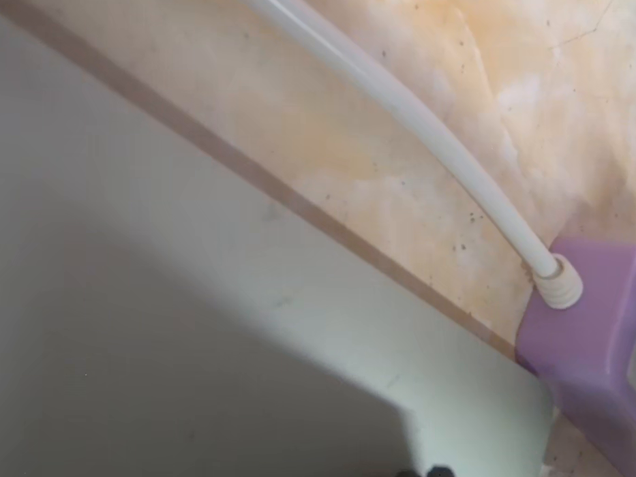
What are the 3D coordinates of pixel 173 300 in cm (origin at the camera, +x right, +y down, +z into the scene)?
(-2.0, 0.8, 7.3)

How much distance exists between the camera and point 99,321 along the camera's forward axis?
68 mm

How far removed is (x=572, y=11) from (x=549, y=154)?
51 millimetres

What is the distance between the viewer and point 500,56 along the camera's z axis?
13.0 cm

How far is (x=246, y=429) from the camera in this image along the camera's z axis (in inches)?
3.11

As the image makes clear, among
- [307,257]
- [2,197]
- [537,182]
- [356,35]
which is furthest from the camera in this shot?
[537,182]

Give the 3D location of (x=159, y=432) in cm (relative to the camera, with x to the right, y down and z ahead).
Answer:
(-2.1, 2.6, 7.2)

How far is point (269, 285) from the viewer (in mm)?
80

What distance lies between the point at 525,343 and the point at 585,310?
0.021 meters

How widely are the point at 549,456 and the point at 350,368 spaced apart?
111 millimetres

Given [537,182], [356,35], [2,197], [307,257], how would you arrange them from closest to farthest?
[2,197] → [307,257] → [356,35] → [537,182]

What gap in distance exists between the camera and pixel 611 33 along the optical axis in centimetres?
16.5

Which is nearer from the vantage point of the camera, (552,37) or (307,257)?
(307,257)

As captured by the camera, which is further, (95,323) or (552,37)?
(552,37)

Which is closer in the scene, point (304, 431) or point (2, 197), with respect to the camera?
point (2, 197)

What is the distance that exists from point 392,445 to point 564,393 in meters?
0.076

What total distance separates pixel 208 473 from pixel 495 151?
10.6 cm

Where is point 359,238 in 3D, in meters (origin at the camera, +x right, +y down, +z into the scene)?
(0.010, 0.000, 0.106)

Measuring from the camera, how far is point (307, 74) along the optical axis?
0.097 meters

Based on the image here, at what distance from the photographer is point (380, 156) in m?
0.108

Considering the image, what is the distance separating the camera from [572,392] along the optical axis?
13.1 cm

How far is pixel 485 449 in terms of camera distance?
113 millimetres

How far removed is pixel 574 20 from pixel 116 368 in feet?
0.562
